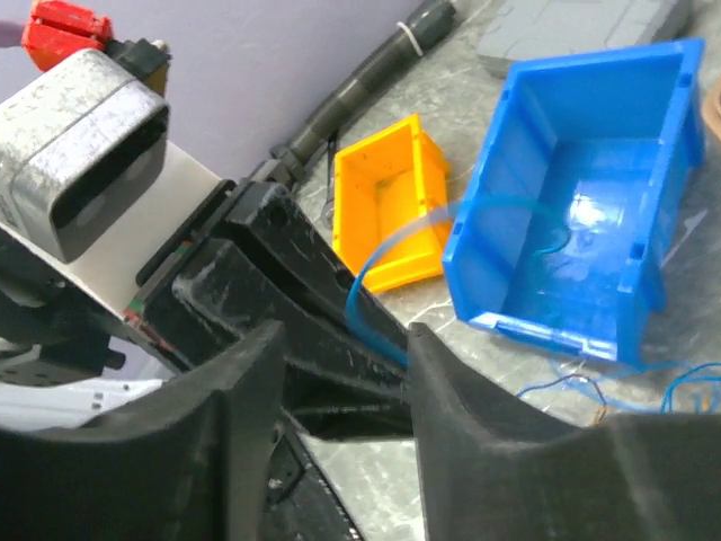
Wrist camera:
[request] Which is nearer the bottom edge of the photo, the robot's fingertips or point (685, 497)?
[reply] point (685, 497)
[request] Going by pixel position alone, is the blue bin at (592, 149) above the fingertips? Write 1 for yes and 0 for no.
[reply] 1
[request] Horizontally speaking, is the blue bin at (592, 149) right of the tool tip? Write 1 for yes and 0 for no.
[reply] 1
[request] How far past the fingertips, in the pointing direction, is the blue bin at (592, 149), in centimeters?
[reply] 32.8
